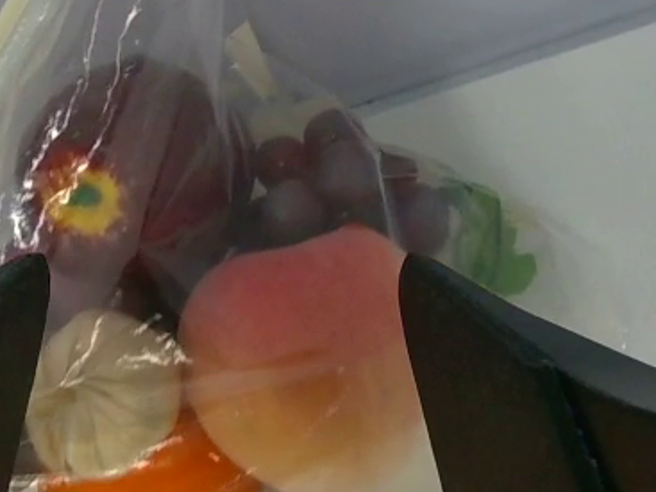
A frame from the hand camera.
If this picture were rotated 90 degrees clockwise, which of the beige bulb or the dark red fruit located at <279, 160> would be further left? -> the beige bulb
From the camera's view, is it untrue that the beige bulb is not to the right of the dark red fruit located at <279, 160>? -> no
Passing an item from the spot of the beige bulb to the spot of the dark red fruit located at <279, 160>, which image direction does it move: left or right? -> right
If a banner gradually covered the image from the top down, which of the dark red fruit located at <279, 160> or the beige bulb would be hidden first? -> the dark red fruit
